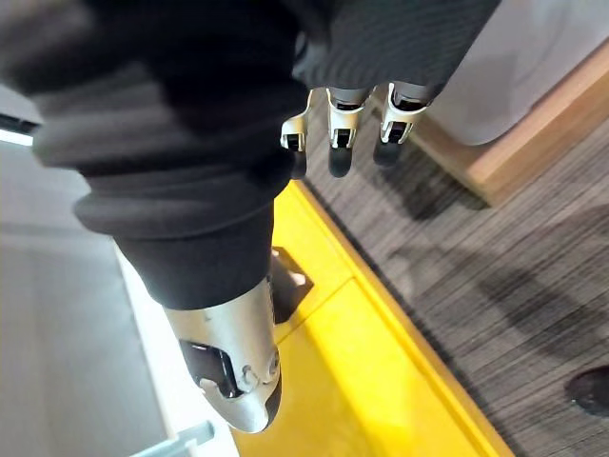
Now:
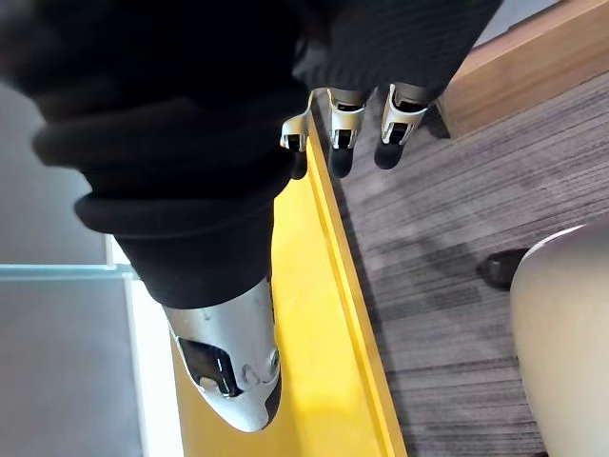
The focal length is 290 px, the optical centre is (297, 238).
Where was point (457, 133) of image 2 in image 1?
[496, 201]
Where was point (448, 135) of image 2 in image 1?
[487, 205]
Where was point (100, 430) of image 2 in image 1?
out of view
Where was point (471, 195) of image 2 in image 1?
[547, 260]
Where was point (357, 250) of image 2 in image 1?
[440, 353]
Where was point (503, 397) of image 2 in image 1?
out of view
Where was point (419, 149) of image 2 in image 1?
[460, 227]
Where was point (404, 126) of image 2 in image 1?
on the gripper
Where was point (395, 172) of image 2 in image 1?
[445, 256]
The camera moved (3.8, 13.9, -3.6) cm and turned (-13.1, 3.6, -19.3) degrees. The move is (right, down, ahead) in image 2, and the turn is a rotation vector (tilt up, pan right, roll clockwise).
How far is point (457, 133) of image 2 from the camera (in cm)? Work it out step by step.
Same point in image 1: (496, 201)
Lens distortion: small
Without the rotation = (496, 201) rotated by (13.1, -3.6, 19.3) degrees = (488, 201)
Parallax in y = 201 - 133 = 68 px
Pixels from centre = 201 - 238 = -37 px
Depth = (focal length × move down - pixels from centre × move ahead) / parallax = (290 × 13.9 - (-37) × (-3.6)) / 68 = (4031 - 133.2) / 68 = 3897.8 / 68 = 57.3 cm
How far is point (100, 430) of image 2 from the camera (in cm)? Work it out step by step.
Same point in image 1: out of view, so can't triangulate
Depth ≈ 76.2 cm
